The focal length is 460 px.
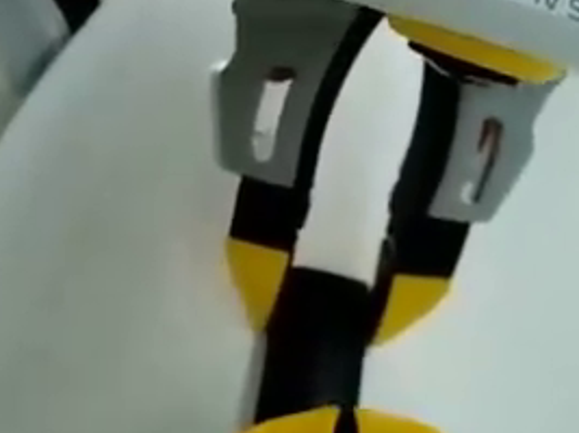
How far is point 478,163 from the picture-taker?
12.4 centimetres

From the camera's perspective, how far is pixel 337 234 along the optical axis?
206 mm

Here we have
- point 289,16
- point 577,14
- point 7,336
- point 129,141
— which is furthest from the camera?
point 129,141

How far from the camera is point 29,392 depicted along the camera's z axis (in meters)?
0.15

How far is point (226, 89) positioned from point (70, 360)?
12.5 centimetres

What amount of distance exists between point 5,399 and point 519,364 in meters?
0.23

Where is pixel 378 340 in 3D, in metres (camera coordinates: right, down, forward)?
(0.034, 0.049, 0.173)

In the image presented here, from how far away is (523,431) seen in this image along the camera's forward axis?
0.17 meters

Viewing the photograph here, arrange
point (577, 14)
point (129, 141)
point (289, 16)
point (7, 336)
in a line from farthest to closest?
1. point (129, 141)
2. point (7, 336)
3. point (289, 16)
4. point (577, 14)

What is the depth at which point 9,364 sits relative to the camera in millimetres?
157

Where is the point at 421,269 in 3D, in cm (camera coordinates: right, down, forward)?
(4.2, 1.8, 14.4)

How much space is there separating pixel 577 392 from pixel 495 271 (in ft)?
0.26

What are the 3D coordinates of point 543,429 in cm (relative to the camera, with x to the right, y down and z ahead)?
(11.5, 10.3, 17.4)

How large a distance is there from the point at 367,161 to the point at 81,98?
153mm

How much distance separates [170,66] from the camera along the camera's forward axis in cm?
23.6

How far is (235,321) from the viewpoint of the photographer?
18.2 cm

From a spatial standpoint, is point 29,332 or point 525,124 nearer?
point 525,124

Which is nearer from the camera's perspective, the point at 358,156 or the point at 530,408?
the point at 530,408

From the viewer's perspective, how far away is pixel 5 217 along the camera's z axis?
0.603 feet

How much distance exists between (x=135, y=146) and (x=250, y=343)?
10.7 centimetres

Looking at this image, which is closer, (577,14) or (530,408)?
(577,14)

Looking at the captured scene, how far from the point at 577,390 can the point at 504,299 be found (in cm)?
6.4

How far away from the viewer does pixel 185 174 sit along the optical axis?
208mm
